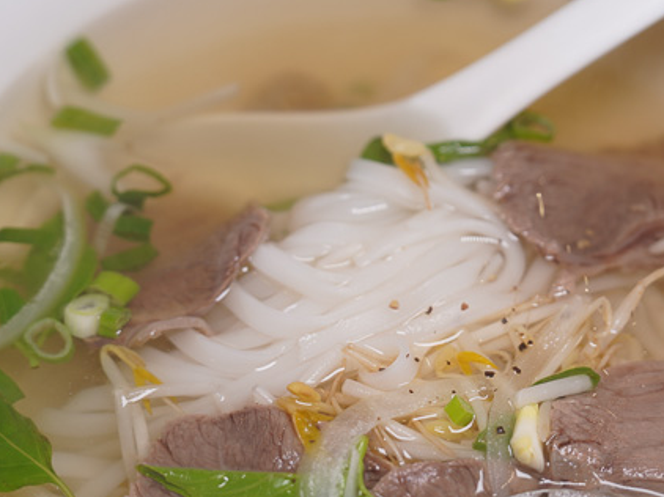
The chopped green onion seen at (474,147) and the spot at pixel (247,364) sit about 0.052m from each other.
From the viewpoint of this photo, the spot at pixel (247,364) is 0.215m away.
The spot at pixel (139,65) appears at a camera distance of 0.252m.
